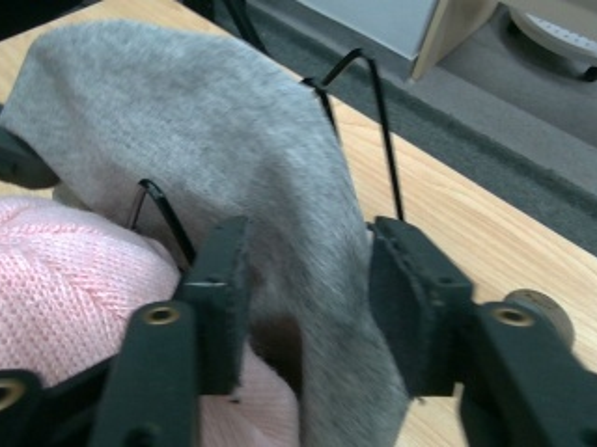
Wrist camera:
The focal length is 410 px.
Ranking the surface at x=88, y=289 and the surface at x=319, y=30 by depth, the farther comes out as the surface at x=319, y=30.
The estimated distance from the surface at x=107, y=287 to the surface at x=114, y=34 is 9.8 centimeters.
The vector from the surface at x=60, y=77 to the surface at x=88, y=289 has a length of 10.0 centimeters.
